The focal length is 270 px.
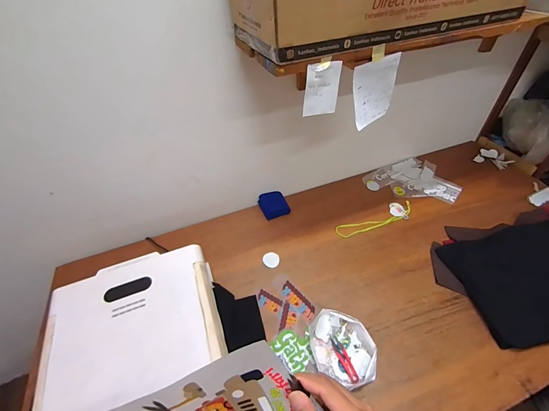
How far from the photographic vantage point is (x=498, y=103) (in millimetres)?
1315

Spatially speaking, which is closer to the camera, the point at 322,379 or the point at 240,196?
the point at 322,379

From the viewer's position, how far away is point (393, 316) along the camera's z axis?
82.3 cm

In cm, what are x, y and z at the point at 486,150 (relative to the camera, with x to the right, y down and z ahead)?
(107.1, -27.9, 136.0)

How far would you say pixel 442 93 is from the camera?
1.16 meters

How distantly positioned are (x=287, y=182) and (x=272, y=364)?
3.147 ft

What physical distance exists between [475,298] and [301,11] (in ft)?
3.04

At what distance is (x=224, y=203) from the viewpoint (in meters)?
1.12

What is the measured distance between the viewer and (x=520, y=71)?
121.7 cm

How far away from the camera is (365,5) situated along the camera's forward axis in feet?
1.61

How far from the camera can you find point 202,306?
0.70 meters

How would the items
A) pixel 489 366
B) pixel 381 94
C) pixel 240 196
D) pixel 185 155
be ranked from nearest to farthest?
1. pixel 381 94
2. pixel 489 366
3. pixel 185 155
4. pixel 240 196

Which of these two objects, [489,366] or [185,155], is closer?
[489,366]

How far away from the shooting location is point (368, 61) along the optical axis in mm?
572

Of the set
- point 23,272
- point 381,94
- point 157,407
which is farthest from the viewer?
point 23,272

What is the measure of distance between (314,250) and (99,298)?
68.1 cm

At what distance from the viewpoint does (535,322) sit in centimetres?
74.6

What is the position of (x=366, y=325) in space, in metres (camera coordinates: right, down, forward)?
(0.276, 0.358, 0.806)

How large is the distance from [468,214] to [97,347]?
131.9 cm

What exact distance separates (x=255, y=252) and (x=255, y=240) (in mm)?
52

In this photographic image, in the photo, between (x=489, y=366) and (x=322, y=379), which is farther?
(x=489, y=366)

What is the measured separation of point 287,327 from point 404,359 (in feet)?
1.09

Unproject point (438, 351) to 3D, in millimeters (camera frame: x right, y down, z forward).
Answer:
(458, 409, 754)
